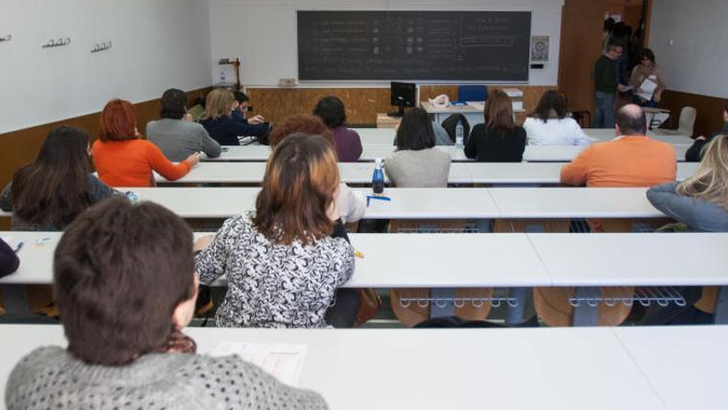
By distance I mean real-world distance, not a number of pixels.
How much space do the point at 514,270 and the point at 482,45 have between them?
26.1 feet

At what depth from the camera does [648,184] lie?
11.9ft

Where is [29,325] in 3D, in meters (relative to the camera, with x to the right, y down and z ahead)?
(-1.02, 0.37, 1.83)

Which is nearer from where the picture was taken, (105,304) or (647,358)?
(105,304)

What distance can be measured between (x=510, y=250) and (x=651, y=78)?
7.32 metres

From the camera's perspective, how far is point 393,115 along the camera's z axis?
7707 mm

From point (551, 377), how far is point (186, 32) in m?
8.10

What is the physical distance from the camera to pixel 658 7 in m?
9.43

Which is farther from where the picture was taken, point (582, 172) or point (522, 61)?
point (522, 61)

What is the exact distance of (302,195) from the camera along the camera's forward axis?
1.89 metres

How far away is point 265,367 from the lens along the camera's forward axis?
5.03 ft

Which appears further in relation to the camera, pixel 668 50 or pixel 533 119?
pixel 668 50

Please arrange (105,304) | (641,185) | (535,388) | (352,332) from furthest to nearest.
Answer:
(641,185) → (352,332) → (535,388) → (105,304)

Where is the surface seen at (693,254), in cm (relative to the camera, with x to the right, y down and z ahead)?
(132, 20, 235)

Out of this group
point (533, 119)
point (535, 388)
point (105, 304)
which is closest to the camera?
point (105, 304)

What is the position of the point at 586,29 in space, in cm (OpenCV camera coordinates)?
(371, -294, 987)

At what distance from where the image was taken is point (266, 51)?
961cm

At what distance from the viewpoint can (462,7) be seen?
9440 millimetres

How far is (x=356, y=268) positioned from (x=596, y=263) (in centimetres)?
92

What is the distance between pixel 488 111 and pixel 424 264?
2559 mm

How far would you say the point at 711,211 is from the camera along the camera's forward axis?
271cm

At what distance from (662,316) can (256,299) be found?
1798 mm

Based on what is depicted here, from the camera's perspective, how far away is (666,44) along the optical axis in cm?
916
